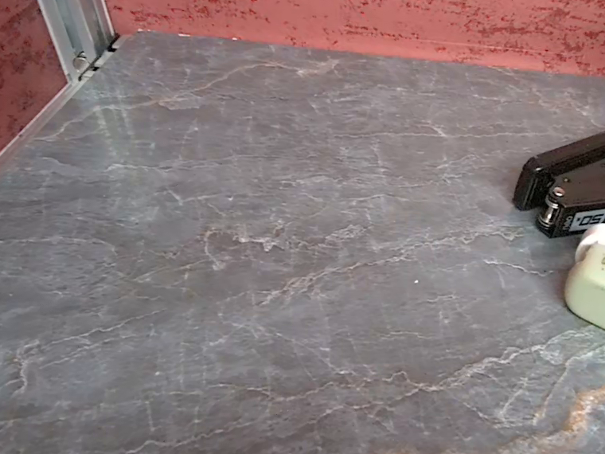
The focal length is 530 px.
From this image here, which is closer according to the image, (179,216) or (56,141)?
(179,216)

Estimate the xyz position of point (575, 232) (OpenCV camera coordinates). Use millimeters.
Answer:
(145, 3, 262)

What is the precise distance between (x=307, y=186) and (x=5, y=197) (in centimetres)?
15.8

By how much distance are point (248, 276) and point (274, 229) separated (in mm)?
32

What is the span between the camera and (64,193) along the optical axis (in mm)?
321

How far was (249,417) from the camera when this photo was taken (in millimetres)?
218

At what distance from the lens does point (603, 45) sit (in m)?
0.39

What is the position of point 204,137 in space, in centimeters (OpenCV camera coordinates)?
(-5.7, -5.2, 35.2)

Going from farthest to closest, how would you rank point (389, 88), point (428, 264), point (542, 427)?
point (389, 88) → point (428, 264) → point (542, 427)

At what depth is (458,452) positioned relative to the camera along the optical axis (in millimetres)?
197

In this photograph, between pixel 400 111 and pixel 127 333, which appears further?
pixel 400 111

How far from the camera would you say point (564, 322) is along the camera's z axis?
0.760ft

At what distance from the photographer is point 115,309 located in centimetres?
26.2

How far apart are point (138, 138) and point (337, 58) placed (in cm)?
15.7

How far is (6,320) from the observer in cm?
26.3

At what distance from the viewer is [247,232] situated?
11.43 inches

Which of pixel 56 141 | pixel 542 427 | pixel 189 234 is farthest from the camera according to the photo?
pixel 56 141

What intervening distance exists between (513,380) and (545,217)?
0.09m

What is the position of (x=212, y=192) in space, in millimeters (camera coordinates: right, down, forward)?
(-47, -18, 314)

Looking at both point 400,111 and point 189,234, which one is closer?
point 189,234

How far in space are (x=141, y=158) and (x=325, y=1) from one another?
0.20m

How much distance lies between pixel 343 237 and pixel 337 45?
22.8cm

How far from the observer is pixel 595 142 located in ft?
0.88
